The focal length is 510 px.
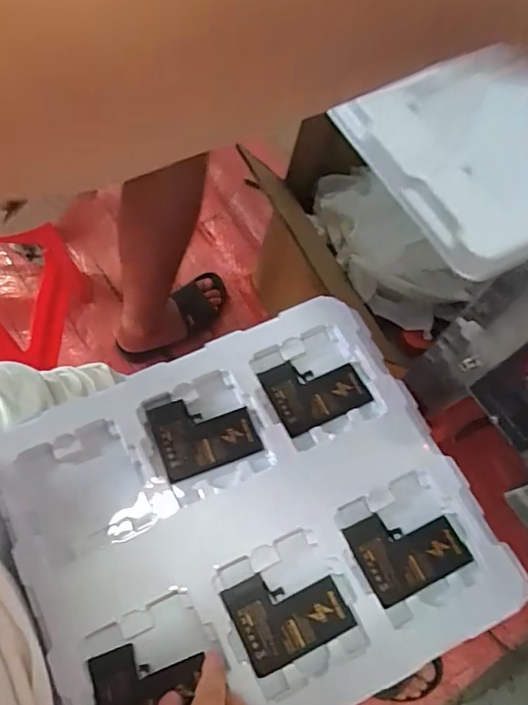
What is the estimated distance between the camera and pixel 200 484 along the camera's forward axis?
37.6 cm

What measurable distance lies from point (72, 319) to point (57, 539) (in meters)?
0.740

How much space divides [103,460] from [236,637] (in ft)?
0.524

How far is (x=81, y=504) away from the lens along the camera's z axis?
362 mm

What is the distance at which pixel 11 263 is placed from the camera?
1057mm

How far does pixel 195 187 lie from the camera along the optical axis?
71.2cm

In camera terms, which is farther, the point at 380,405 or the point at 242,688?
the point at 380,405

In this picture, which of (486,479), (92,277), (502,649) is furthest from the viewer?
(92,277)

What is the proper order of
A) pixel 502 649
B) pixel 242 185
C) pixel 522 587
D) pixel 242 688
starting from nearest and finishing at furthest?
1. pixel 242 688
2. pixel 522 587
3. pixel 502 649
4. pixel 242 185

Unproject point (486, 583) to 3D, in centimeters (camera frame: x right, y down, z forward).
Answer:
(15.8, 16.5, 36.4)

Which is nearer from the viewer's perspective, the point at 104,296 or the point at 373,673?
the point at 373,673

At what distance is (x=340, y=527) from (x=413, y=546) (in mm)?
55

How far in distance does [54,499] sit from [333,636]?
0.223 metres

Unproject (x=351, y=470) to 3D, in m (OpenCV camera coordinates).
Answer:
(0.065, 0.090, 0.385)

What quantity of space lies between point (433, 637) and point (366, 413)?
16.4cm

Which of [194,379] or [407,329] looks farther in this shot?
[407,329]

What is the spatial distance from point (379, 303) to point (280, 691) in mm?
550

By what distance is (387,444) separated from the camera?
0.397 m

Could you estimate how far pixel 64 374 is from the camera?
540 mm

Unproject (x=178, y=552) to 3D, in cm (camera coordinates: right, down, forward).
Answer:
(-6.2, 14.4, 35.3)

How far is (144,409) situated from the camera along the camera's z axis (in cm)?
39.2

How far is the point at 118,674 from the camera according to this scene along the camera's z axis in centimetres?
31.4

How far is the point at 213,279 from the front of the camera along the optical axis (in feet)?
3.514
